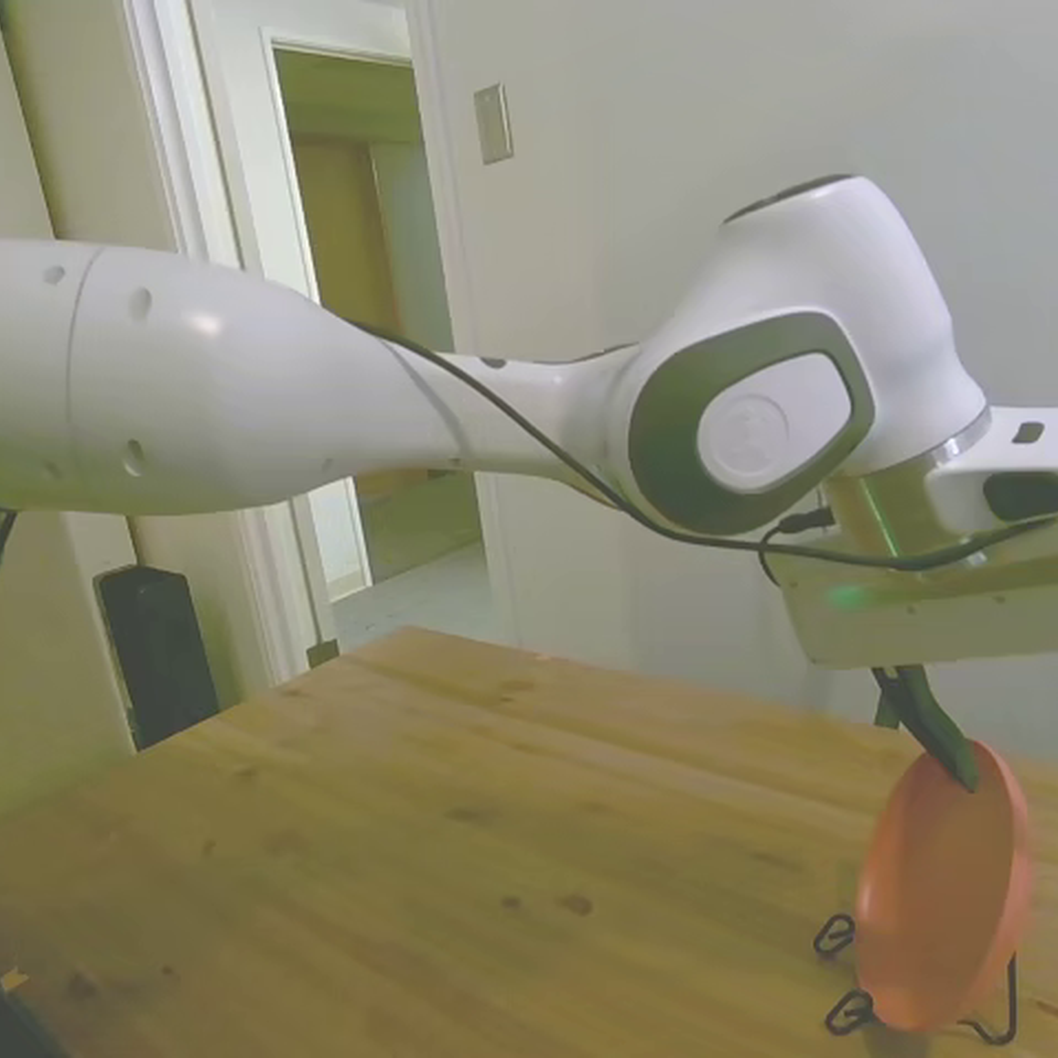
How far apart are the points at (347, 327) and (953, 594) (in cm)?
32.7
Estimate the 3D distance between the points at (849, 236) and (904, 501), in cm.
12.2
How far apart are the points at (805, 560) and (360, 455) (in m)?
0.25
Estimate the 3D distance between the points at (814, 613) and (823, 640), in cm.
1.8
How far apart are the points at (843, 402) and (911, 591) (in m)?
0.14
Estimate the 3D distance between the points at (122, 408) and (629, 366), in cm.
21.5
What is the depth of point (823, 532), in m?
0.48
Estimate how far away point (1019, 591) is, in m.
0.41
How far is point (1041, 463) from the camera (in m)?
0.37
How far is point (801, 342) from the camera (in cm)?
36.0
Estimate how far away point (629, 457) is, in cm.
37.6
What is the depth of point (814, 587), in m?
0.49
